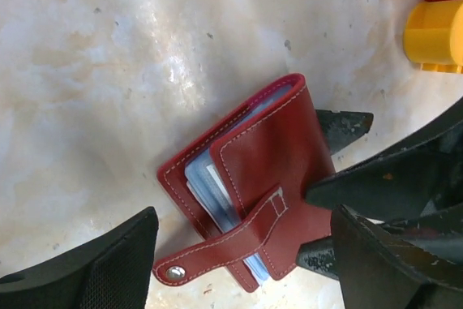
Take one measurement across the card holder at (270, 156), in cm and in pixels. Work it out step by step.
Real span ≈ 8.1 cm
Edges: (158, 177), (309, 184)
Span in pixels = √((309 - 158)² + (184 - 177)²) = 151 px
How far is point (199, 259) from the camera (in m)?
0.176
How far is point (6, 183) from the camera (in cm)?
13.6
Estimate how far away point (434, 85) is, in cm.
25.5
